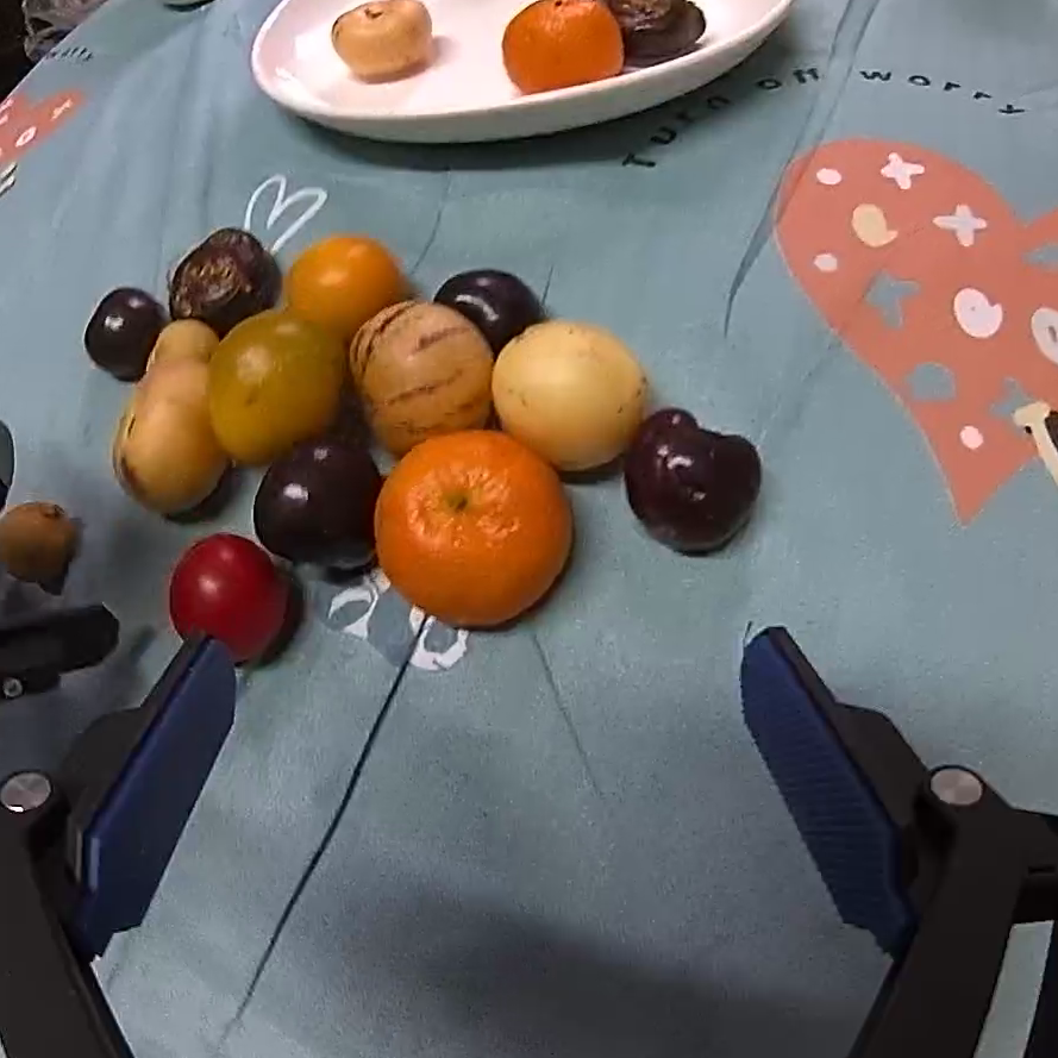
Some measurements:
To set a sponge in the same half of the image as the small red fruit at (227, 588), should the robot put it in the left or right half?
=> left
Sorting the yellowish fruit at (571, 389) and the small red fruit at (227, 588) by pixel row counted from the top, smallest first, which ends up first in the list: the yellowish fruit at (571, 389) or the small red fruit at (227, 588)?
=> the yellowish fruit
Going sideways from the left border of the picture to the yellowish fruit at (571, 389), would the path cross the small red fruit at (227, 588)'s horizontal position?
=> yes
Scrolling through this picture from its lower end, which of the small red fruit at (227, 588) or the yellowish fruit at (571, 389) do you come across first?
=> the small red fruit
